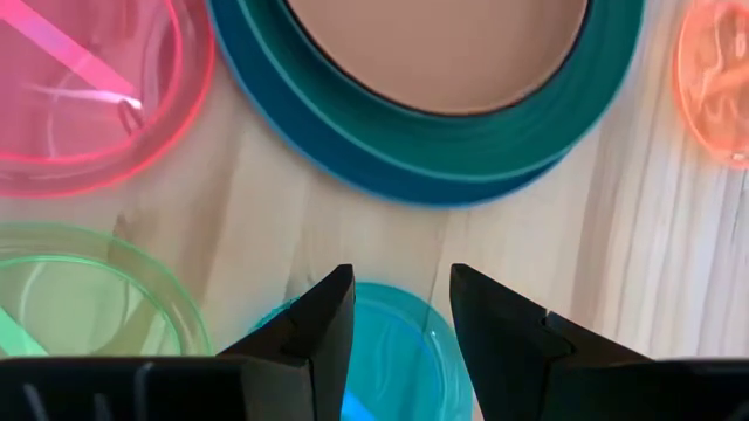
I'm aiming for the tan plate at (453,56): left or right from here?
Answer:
right
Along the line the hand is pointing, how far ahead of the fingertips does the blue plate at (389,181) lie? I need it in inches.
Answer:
4.4
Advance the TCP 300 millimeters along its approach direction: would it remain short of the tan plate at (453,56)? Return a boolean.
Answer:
False
